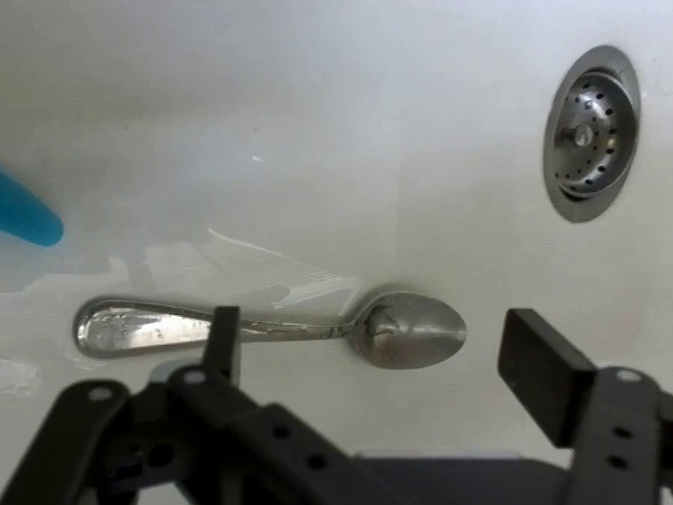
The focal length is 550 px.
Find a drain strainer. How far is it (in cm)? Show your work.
Position in the image: (594, 115)
Edge pixels: (582, 221), (601, 46)
Size in the image = sqrt((601 - 582)^2 + (221 - 46)^2) = 176 px
True size: about 11.0 cm
Depth = focal length * true size / size in the image = 550 * 11.0 / 176 = 34.4 cm
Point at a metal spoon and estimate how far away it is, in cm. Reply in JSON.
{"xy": [404, 332], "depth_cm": 27.2}
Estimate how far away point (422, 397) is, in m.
0.320
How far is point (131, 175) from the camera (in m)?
0.205
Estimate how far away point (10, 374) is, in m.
0.198
